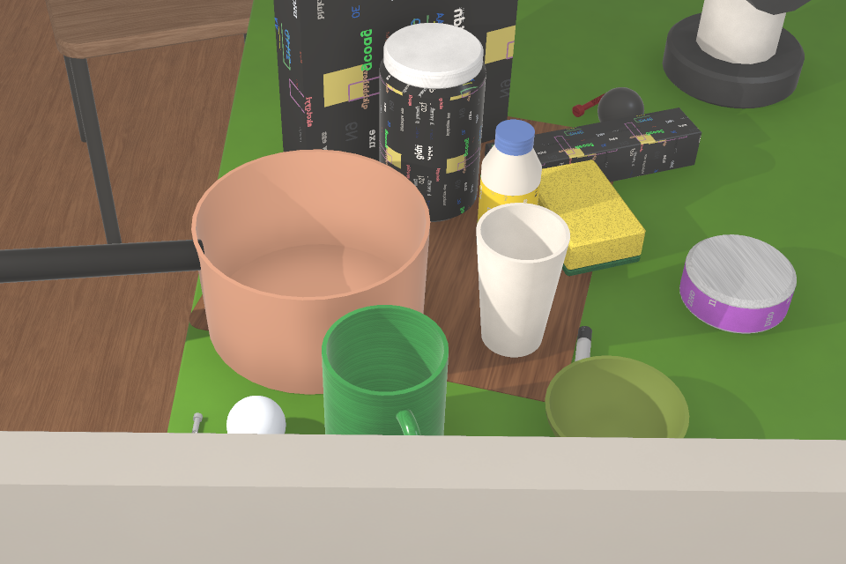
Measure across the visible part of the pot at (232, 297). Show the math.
Real span ≈ 14.2 cm
Edges: (198, 202), (264, 386)
Apparent span = √((264 − 198)² + (386 − 202)²) = 195 px
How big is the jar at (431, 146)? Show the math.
Real span ≈ 16.2 cm
Edges: (431, 221), (433, 23)
Apparent span = √((433 − 431)² + (221 − 23)²) = 198 px
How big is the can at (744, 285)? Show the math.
Real span ≈ 8.3 cm
Edges: (683, 270), (791, 297)
Apparent span = √((791 − 683)² + (297 − 270)²) = 111 px
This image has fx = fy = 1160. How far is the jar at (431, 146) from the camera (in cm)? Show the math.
Distance from the camera = focal length × real span / apparent span = 1160 × 16.2 / 198 = 94.9 cm
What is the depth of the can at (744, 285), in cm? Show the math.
Distance from the camera = focal length × real span / apparent span = 1160 × 8.3 / 111 = 86.7 cm
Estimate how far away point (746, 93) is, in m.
1.111
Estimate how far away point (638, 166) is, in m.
1.031
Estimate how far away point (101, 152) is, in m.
2.137
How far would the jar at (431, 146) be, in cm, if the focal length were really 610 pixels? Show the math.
Distance from the camera = focal length × real span / apparent span = 610 × 16.2 / 198 = 49.9 cm
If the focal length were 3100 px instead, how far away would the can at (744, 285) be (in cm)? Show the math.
Distance from the camera = focal length × real span / apparent span = 3100 × 8.3 / 111 = 231.8 cm
